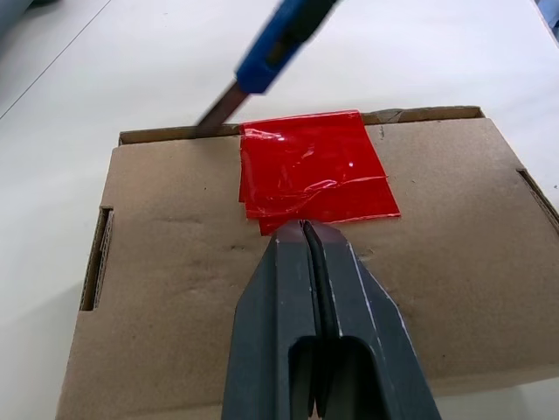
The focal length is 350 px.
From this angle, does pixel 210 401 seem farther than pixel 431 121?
No

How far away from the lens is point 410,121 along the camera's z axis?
0.142 metres

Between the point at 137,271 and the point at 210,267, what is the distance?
0.070ft

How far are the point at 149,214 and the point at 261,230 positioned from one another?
38mm

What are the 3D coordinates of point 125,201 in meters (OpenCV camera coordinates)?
(-0.052, -0.003, 0.115)

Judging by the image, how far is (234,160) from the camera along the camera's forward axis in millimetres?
125

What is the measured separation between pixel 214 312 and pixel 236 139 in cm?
6.5

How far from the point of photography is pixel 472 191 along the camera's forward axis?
0.120 metres

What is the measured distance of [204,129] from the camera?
13.2 cm

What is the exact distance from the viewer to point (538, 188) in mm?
120

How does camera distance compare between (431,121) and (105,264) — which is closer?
(105,264)

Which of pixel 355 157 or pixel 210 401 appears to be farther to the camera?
pixel 355 157

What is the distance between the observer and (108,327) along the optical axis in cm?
9.0

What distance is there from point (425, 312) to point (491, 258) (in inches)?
1.19

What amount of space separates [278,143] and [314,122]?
1.8cm

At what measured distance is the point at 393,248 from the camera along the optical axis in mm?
107

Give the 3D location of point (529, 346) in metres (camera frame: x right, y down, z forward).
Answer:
(0.066, 0.036, 0.089)

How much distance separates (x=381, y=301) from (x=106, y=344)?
0.230 ft

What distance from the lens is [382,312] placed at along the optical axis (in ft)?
0.203

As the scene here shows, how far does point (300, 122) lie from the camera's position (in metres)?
0.131

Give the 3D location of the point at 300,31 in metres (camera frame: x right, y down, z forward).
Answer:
(0.006, -0.057, 0.109)
